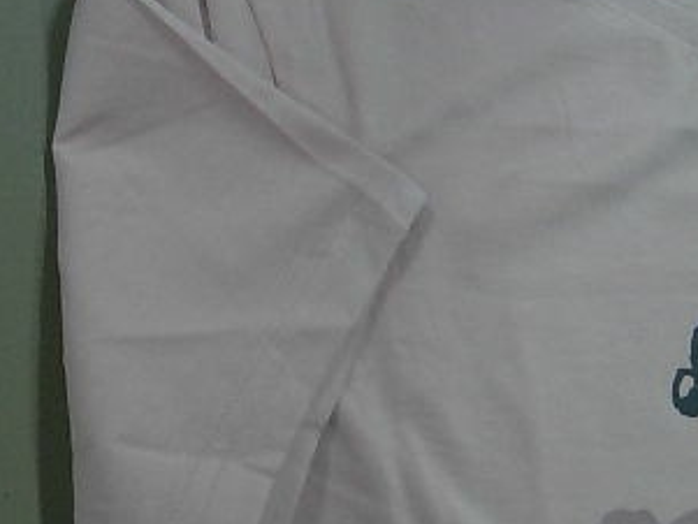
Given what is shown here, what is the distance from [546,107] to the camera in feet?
1.248

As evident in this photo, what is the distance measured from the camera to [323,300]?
313 millimetres

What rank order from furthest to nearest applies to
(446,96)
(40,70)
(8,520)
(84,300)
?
(446,96) > (40,70) > (84,300) > (8,520)

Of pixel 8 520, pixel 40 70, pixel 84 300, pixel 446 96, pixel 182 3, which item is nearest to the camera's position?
pixel 8 520

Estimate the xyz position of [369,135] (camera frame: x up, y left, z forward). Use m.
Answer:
(0.039, -0.006, 0.343)

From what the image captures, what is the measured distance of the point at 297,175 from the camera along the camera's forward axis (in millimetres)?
325

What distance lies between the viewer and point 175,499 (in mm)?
270

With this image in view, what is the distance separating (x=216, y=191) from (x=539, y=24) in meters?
0.147

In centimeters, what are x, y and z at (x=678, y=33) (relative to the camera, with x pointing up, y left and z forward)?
(8.4, -12.1, 42.4)

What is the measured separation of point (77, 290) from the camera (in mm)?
280

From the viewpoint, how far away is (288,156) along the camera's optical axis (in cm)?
32.7

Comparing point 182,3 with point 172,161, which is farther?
point 182,3

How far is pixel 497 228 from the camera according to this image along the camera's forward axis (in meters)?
0.351

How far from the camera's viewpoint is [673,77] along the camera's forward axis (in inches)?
16.25

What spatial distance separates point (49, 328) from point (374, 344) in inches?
3.71

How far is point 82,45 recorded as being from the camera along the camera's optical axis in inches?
12.26

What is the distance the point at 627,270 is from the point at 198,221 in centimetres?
14.9

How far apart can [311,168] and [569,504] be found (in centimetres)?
12.6

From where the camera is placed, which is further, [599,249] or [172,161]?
[599,249]

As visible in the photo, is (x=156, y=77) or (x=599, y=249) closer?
(x=156, y=77)

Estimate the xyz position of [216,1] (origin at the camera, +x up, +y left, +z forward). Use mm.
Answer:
(81, 41, 339)

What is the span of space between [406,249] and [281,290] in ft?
0.151

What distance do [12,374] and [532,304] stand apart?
164 mm
